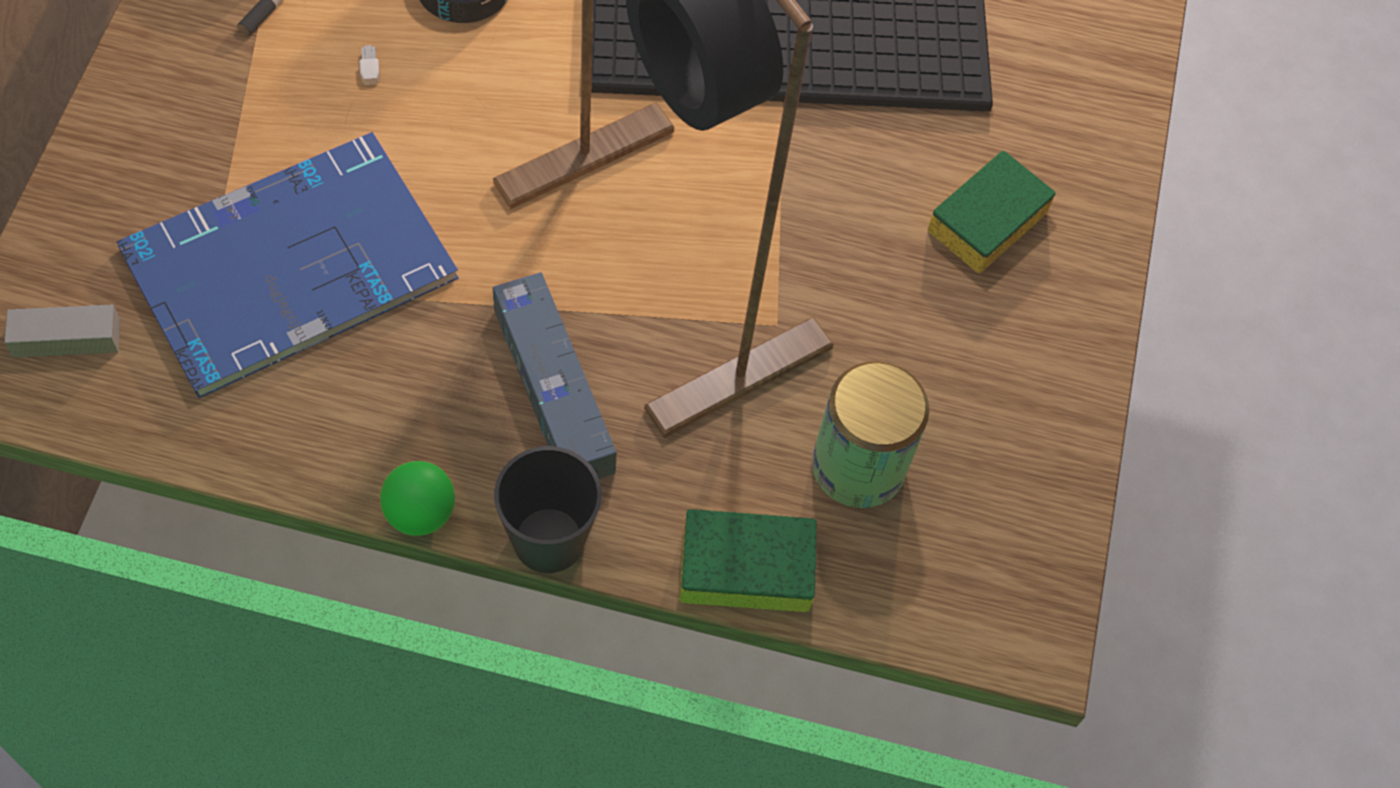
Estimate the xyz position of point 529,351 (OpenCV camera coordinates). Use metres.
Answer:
(-0.132, -0.033, 1.374)

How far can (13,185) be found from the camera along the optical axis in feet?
5.433

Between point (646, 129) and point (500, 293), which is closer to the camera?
point (500, 293)

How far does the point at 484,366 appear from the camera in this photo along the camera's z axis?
4.624 ft

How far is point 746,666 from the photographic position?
78.90 inches

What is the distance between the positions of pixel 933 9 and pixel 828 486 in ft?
1.587

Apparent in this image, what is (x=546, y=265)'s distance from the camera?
145.6cm

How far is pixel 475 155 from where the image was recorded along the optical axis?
1501 mm

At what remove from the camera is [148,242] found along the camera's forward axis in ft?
4.672

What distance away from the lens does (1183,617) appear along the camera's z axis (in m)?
2.067

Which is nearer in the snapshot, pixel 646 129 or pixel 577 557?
pixel 577 557

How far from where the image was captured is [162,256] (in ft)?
4.656

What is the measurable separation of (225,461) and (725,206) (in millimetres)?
458

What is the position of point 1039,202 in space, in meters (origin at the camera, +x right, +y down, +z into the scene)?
(0.283, -0.160, 1.480)

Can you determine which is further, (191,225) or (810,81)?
(810,81)

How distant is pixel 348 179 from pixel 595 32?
25.6 cm

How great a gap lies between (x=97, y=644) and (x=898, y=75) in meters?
0.810
